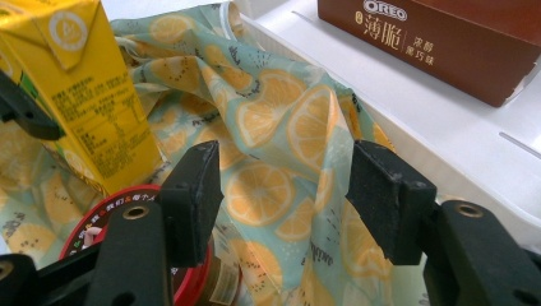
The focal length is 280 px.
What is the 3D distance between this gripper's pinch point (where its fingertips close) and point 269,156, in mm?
39

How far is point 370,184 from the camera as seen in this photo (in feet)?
0.279

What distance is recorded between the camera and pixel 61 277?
6.2 cm

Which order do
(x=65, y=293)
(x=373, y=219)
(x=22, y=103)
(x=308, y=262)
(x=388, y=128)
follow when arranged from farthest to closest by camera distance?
1. (x=388, y=128)
2. (x=22, y=103)
3. (x=308, y=262)
4. (x=373, y=219)
5. (x=65, y=293)

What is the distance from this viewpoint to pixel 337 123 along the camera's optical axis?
0.113 meters

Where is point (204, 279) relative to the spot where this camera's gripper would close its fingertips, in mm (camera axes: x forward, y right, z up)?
(3, -36, -47)

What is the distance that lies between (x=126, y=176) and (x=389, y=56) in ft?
0.769

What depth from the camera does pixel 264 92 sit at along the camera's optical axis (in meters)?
0.177

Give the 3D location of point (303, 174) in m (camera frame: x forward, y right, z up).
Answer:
(0.149, 0.018, -0.011)

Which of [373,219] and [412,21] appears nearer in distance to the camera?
[373,219]

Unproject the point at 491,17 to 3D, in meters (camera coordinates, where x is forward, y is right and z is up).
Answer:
(0.177, 0.143, 0.087)

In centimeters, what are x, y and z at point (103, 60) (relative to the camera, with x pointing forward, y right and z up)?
(13.2, -7.9, 4.4)

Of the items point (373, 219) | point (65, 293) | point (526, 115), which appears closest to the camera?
point (65, 293)

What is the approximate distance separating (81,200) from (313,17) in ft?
0.902

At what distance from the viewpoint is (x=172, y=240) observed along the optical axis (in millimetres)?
70

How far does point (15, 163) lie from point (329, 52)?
0.841ft

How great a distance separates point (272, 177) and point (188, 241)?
0.136 metres

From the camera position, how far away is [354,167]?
106mm

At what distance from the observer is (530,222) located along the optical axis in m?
0.129

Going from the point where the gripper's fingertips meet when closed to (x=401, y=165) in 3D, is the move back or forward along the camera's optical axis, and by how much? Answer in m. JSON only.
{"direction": "back", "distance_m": 0.032}

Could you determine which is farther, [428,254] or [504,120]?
[504,120]

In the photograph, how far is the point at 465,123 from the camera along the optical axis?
0.201 m

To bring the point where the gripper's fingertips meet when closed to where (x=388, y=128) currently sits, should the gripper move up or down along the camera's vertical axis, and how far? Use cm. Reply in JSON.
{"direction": "up", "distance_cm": 2.2}

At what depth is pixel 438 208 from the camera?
6.9cm

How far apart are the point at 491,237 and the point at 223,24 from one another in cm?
18.5

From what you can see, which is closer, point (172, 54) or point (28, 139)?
point (28, 139)

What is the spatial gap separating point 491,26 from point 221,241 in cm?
20.9
